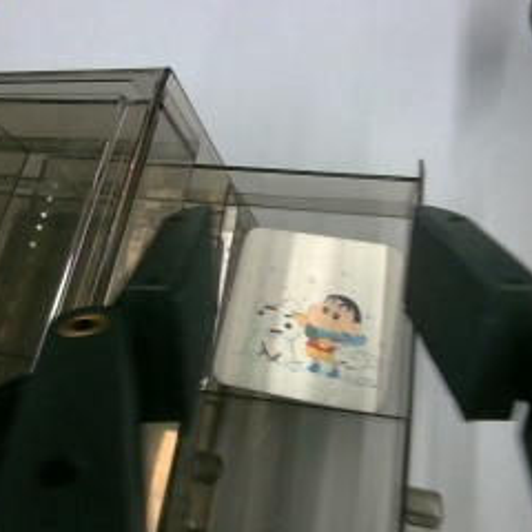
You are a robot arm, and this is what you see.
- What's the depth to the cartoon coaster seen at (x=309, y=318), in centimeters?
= 16.2
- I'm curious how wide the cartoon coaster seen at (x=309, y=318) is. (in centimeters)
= 5.7
